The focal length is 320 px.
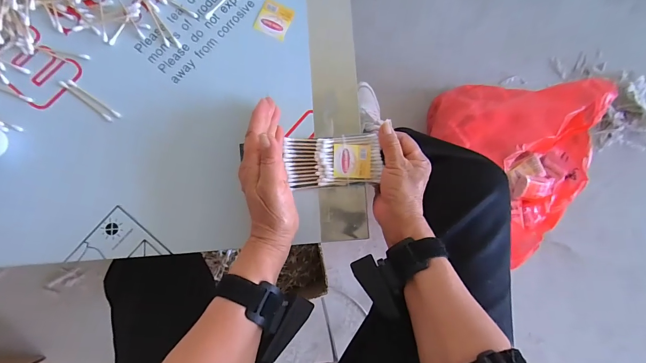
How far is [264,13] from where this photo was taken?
39.5 cm

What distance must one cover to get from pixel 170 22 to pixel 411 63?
739 mm

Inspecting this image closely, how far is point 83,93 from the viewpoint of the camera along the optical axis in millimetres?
368

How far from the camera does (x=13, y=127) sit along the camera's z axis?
0.36m

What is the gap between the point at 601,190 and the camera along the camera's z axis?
0.91m

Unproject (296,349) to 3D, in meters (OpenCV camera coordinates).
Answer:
(-0.068, 0.421, 0.796)

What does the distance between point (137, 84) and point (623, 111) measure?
1186 millimetres

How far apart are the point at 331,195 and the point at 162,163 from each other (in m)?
0.20

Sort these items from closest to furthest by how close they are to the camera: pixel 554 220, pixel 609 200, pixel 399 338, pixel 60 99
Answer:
pixel 399 338
pixel 60 99
pixel 554 220
pixel 609 200

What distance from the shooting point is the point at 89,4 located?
1.243 feet

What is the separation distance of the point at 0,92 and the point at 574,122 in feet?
3.17

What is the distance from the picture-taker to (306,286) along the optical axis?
0.76m

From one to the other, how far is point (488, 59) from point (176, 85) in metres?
0.89

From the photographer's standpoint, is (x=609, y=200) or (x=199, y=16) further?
(x=609, y=200)

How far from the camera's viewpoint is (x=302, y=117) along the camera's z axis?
38.9 cm

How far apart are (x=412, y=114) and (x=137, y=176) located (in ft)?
2.38

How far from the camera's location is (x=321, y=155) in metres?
0.37

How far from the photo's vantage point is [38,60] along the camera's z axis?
0.37 metres

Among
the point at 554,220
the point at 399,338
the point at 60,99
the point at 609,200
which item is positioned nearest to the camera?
the point at 399,338

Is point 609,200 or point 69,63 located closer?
point 69,63

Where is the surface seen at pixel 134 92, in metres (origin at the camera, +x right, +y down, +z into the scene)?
(-0.223, -0.106, 0.375)

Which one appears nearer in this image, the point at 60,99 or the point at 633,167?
the point at 60,99

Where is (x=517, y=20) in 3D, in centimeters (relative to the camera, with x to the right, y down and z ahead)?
(56.4, -46.7, 92.9)
